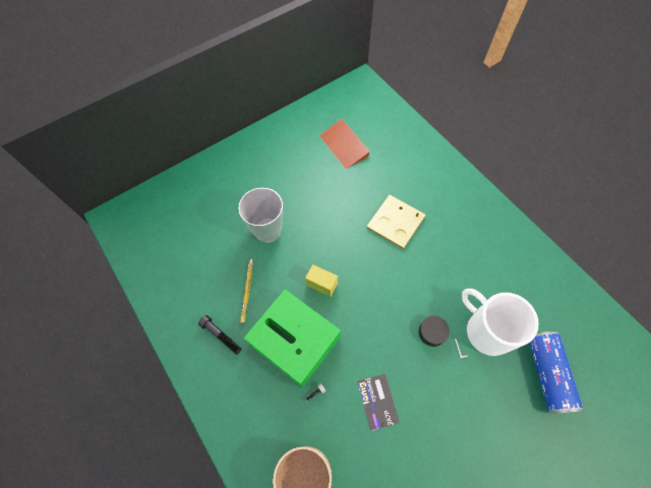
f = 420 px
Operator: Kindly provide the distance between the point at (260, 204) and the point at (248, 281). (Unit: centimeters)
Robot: 16
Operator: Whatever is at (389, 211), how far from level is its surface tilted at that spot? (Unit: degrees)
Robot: 2
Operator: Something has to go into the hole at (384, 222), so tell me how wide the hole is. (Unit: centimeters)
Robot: 3
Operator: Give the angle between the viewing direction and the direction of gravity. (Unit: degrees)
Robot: 25
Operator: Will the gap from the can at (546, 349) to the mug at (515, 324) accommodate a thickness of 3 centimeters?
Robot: no
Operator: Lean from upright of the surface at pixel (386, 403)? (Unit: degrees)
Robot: 90
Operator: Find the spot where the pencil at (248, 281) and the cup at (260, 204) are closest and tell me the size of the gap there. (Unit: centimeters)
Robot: 4
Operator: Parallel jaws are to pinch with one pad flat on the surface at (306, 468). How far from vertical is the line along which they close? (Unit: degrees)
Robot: 0
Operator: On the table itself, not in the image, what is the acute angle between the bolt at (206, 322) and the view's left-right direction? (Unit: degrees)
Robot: 39
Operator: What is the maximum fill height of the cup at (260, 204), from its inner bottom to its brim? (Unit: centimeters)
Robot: 10
